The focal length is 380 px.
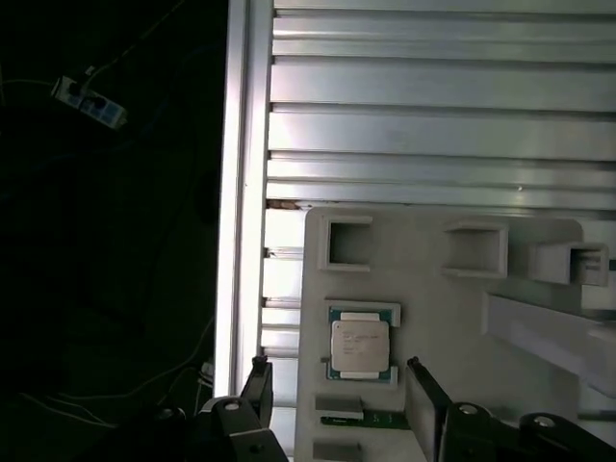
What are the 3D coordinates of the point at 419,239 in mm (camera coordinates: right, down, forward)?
(89, 1, 299)

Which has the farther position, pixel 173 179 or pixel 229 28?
pixel 173 179

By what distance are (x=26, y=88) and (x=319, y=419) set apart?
1.370 meters

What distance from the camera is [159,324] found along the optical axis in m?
1.134

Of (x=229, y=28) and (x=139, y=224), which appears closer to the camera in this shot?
(x=229, y=28)

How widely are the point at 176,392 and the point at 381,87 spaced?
3.623 ft

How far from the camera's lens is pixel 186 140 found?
1.138 metres

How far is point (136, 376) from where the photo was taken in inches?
44.73

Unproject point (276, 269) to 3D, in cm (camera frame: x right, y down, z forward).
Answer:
(-2.4, 2.5, 30.9)

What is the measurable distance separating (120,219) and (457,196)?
1.074 m

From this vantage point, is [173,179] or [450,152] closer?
[450,152]

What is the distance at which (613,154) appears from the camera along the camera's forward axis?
0.300 meters

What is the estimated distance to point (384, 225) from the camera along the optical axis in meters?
0.301

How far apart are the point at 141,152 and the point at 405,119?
40.36 inches

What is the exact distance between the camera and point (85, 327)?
1139 millimetres

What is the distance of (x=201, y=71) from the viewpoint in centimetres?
114.0

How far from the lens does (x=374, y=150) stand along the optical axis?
30.8cm

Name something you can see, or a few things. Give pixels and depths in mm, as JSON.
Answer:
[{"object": "light grey fixture plate", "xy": [433, 308], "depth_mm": 297}, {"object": "cpu", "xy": [361, 347], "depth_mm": 283}]
